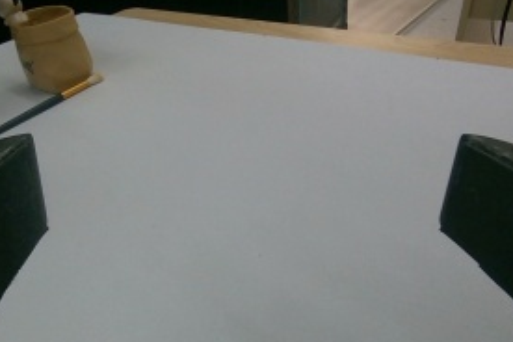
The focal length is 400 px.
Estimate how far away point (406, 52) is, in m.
0.44
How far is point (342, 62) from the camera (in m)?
0.41
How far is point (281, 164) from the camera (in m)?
0.29
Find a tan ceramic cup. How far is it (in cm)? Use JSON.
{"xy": [54, 58], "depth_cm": 42.7}
